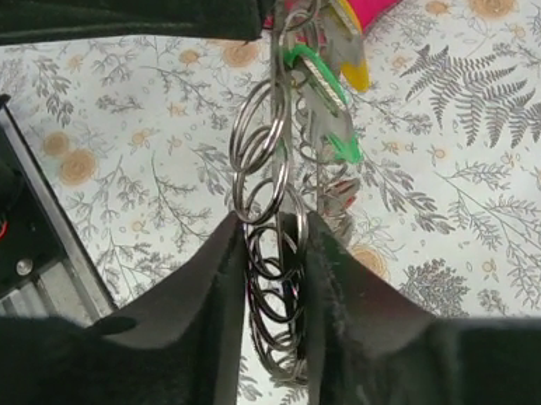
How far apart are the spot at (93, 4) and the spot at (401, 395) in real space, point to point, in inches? Roughly 4.3 in
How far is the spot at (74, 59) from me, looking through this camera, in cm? Roughly 59.9 cm
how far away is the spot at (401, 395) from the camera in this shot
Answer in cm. Roughly 4.2 cm
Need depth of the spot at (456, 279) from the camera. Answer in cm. Roughly 43.8 cm
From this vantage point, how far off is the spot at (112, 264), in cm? Roughly 49.1 cm
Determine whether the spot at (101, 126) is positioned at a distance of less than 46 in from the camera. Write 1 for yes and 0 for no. 1
